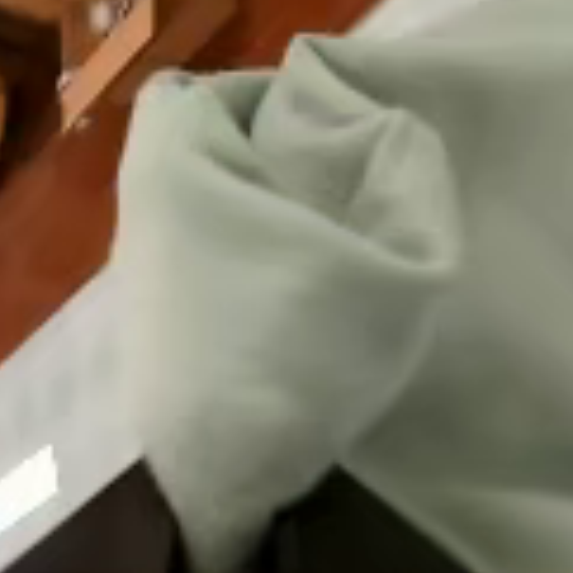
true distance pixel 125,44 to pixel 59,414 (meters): 1.23
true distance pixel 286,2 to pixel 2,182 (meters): 1.16
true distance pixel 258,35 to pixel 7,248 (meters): 1.03
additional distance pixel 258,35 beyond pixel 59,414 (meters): 0.98
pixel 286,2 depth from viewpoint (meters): 1.80
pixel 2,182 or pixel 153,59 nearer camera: pixel 153,59
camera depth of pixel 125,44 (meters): 1.96
